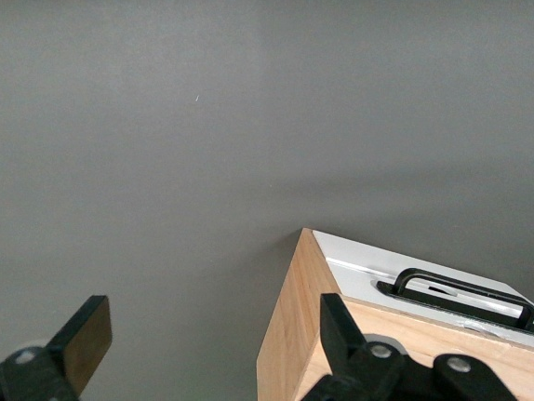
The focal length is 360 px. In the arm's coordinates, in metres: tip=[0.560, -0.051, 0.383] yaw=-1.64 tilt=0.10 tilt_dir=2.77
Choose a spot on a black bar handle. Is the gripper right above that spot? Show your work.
Black bar handle: at (398, 289)
Where the gripper would land: (240, 174)
Gap right in the image ~ 0.182 m
Gap up in the image ~ -0.110 m
Image right, in the arm's axes = (cos(yaw), sin(yaw)) = (cos(-1.64), sin(-1.64)) = (-0.069, -0.998)
Image up, in the arm's axes = (-sin(yaw), cos(yaw)) = (0.998, -0.069)
Move = gap right * image right + gap up * image up = 0.182 * (-0.069, -0.998) + (-0.110) * (0.998, -0.069) = (-0.122, -0.174) m
New position = tip + move = (0.560, -0.051) + (-0.122, -0.174) = (0.438, -0.225) m
Distance to move = sqrt((-0.122)**2 + (-0.174)**2) = 0.213 m
Lined up (within 0.02 m)? 0.213 >= 0.02, so no
